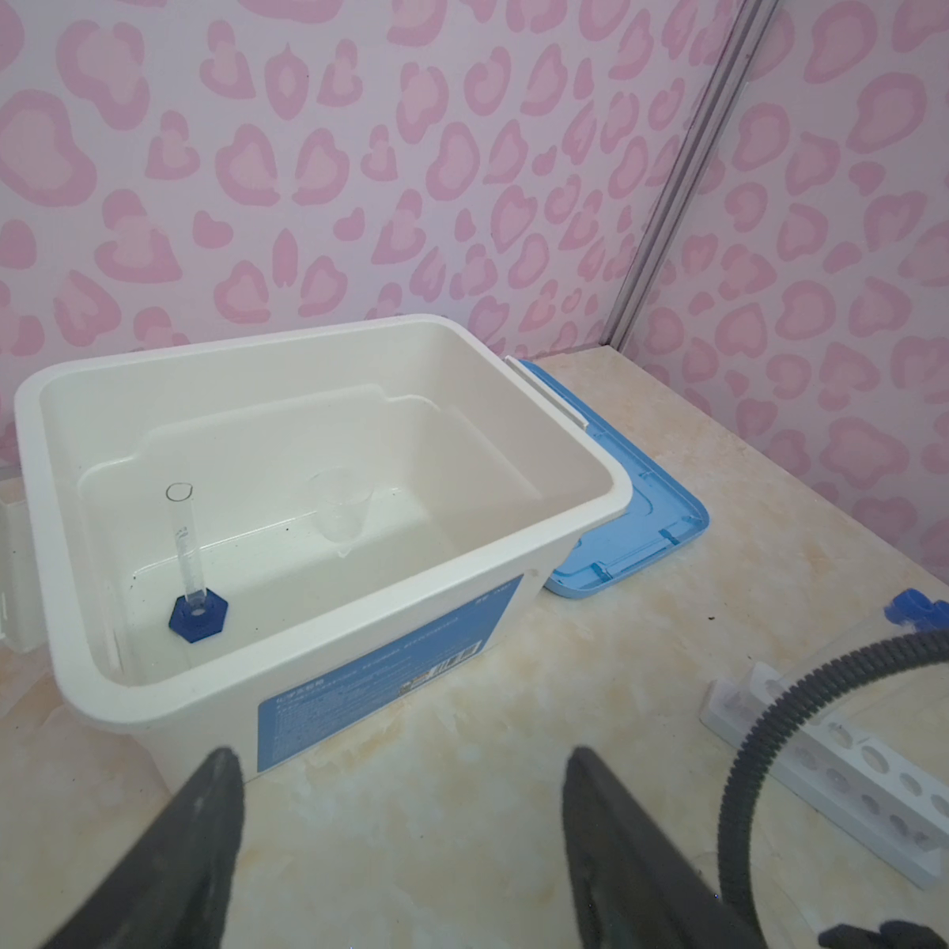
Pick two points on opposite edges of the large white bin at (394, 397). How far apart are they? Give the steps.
Physical span ≈ 25.8 cm
Edge pixels: (280, 334), (333, 730)
Span in the image = sqrt((333 - 280)^2 + (730 - 334)^2) = 400 px
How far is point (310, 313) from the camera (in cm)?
59.5
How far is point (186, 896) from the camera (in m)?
0.071
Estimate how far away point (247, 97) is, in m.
0.447
